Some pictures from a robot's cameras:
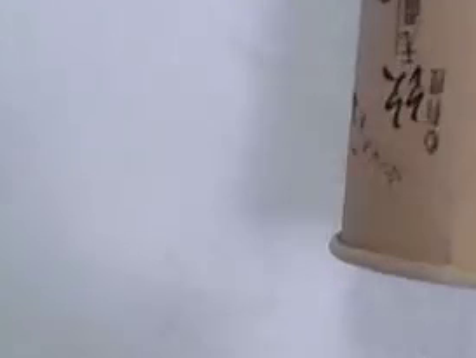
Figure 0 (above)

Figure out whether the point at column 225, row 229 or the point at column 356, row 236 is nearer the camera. The point at column 356, row 236
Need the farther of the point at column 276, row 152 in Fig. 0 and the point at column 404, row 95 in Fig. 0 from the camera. The point at column 276, row 152 in Fig. 0
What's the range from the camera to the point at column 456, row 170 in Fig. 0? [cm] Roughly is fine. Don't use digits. Fourteen centimetres
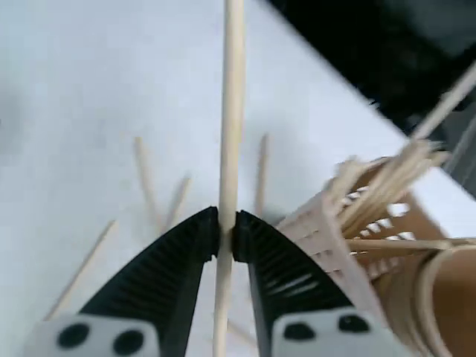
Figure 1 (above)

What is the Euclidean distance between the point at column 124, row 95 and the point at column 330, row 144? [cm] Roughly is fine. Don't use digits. Twenty-five centimetres
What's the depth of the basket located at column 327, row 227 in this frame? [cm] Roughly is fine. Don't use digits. Twenty-two centimetres
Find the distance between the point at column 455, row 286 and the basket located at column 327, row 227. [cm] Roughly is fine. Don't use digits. Nine centimetres
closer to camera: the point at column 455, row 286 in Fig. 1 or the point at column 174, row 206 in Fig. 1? The point at column 455, row 286 in Fig. 1
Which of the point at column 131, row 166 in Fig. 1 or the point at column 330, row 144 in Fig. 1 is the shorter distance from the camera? The point at column 131, row 166 in Fig. 1
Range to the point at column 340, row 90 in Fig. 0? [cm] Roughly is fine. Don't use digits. Nineteen centimetres
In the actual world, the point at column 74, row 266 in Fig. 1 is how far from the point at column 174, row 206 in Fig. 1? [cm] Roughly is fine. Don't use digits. Eleven centimetres
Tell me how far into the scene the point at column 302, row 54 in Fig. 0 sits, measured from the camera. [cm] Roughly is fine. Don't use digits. Nineteen centimetres
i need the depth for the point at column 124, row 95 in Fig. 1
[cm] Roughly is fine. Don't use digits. Thirty-nine centimetres
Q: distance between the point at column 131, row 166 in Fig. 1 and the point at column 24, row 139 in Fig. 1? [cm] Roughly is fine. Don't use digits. Eleven centimetres
